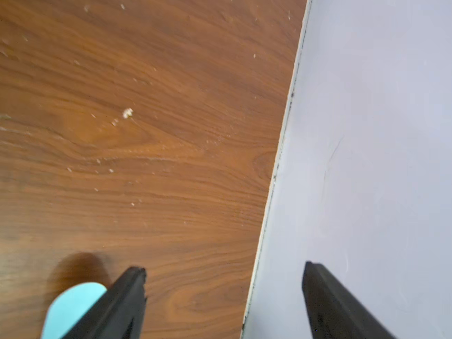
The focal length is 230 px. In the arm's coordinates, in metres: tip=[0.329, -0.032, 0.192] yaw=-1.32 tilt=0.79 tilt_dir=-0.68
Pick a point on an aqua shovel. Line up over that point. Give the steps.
Aqua shovel: at (71, 312)
Spot straight below the gripper: (108, 196)
Offset right in the picture ≈ -0.033 m
Offset up in the picture ≈ -0.089 m
Picture right, in the arm's axes = (cos(yaw), sin(yaw)) = (cos(-1.32), sin(-1.32)) = (0.248, -0.969)
Picture up, in the arm's axes = (-sin(yaw), cos(yaw)) = (0.969, 0.248)
Move = offset right · picture right + offset up · picture up = -0.033 · (0.248, -0.969) + (-0.089) · (0.969, 0.248) = (-0.094, 0.010) m
Goal = tip + move = (0.329, -0.032) + (-0.094, 0.010) = (0.235, -0.022) m
Length of the move = √((-0.094)² + 0.010²) = 0.095 m
Lined up to begin with (within 0.02 m)? 0.095 ≥ 0.02, so no
